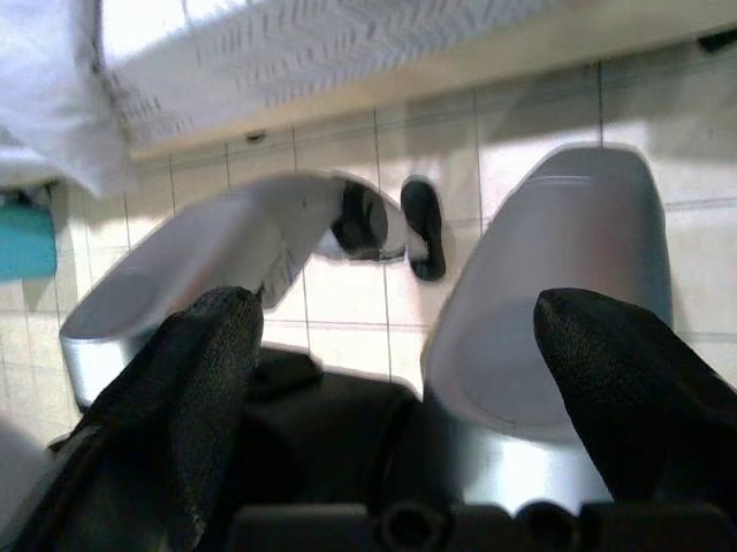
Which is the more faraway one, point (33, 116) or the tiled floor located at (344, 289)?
The tiled floor located at (344, 289)
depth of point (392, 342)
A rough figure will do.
33 inches
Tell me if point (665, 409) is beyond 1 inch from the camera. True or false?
True
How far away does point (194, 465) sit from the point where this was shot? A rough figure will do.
3 inches
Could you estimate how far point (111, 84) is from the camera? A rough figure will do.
23 inches
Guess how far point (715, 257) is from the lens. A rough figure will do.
24 inches
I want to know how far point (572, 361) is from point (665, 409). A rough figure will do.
1 inch
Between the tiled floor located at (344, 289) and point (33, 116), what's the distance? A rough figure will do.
21 inches
